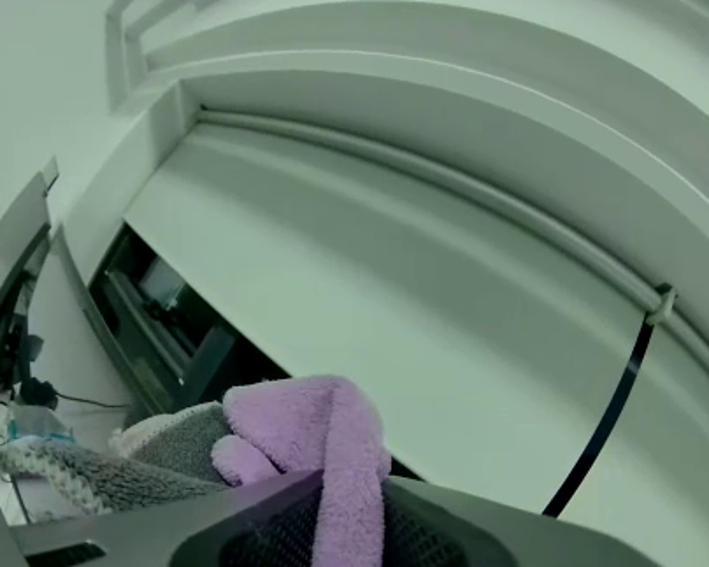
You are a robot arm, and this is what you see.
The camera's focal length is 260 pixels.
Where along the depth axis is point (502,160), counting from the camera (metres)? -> Close to 0.542 m.
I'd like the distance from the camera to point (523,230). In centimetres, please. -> I'd estimate 57.8 cm.
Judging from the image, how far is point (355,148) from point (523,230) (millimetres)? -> The distance is about 499 mm.
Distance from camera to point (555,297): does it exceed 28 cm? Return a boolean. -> True
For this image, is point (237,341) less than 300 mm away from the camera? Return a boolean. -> False
